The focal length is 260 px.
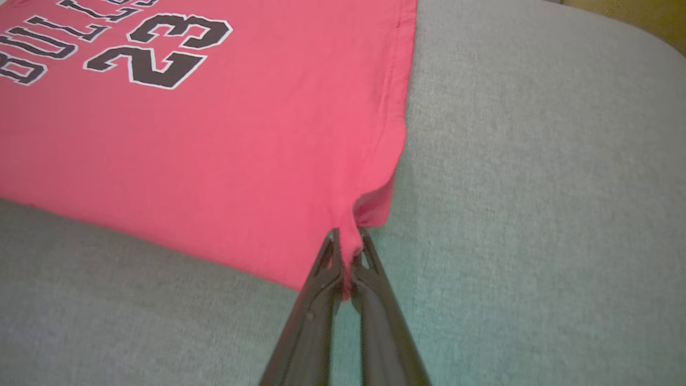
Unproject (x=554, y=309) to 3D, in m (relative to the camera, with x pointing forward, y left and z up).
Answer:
(0.144, -0.118, -0.053)

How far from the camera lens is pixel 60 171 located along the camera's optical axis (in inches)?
5.96

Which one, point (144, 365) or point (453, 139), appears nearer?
point (144, 365)

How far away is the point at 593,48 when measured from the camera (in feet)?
0.739

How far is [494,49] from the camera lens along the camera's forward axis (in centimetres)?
21.3

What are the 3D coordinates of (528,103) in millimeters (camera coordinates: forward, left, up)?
(192, -137, 82)

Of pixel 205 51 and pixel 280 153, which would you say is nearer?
pixel 280 153

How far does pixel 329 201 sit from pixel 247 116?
3.21 inches

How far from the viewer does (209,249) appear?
0.465 feet

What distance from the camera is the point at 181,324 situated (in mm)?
144

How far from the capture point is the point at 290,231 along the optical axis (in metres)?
0.143

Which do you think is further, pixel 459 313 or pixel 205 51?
pixel 205 51

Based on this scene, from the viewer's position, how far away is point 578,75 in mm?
207

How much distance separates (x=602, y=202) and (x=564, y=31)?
177mm

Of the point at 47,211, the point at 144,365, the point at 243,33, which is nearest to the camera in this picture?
the point at 144,365

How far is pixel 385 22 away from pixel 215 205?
192 mm

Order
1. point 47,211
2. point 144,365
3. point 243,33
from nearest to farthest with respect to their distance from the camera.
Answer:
1. point 144,365
2. point 47,211
3. point 243,33

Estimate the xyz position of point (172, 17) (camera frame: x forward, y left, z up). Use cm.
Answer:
(20.8, 13.9, 16.1)

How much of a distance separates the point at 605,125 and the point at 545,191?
0.088 m

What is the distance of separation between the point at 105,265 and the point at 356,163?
159mm

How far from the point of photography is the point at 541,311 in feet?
0.473

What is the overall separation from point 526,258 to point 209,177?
191 millimetres

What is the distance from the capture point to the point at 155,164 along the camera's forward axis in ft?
0.510
